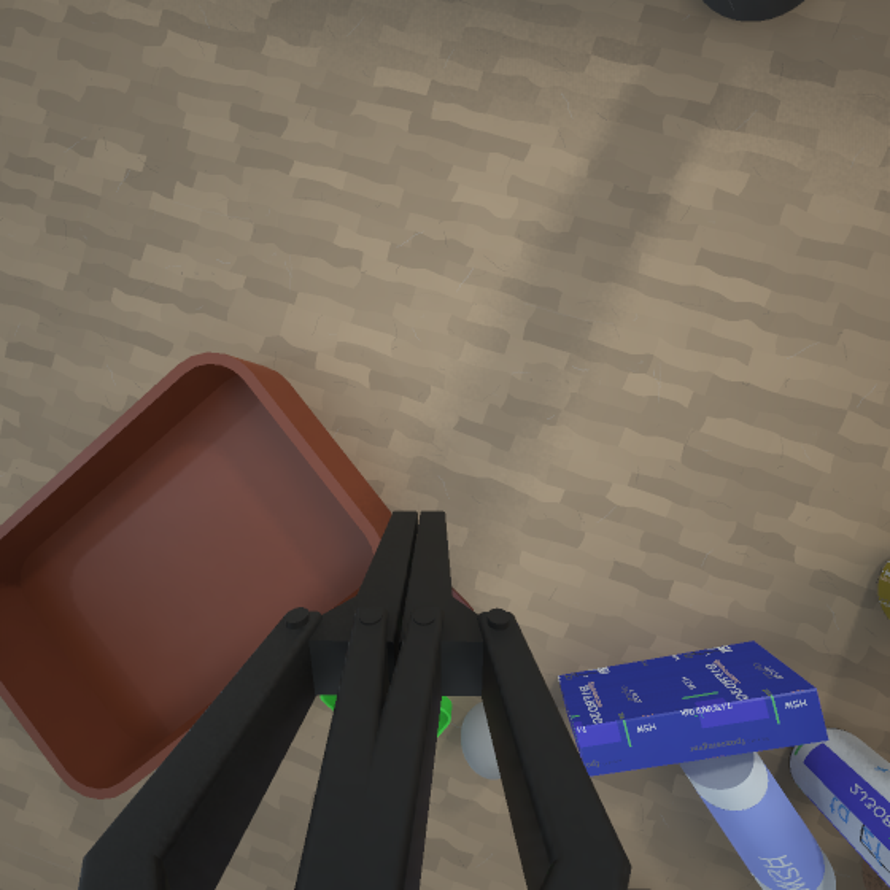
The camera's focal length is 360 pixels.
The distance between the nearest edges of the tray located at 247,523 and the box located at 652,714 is 15 centimetres.
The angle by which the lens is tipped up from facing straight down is 6 deg.
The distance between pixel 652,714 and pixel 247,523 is 30 centimetres.
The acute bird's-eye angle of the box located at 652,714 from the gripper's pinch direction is 14 deg.
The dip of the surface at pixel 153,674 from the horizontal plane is 0 deg.
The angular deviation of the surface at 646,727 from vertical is 89 deg.
